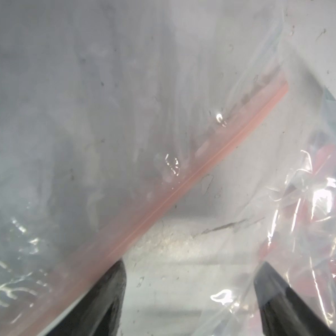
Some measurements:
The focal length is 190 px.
Q: Distance and direction, both horizontal and vertical, from the gripper's aim to the pink zip strip at (191, 177)?
A: 0.002 metres to the left, 0.038 metres up.
Q: how much further does the gripper need to advance to be level with the pink zip strip at (191, 177)
A: 0.024 metres.
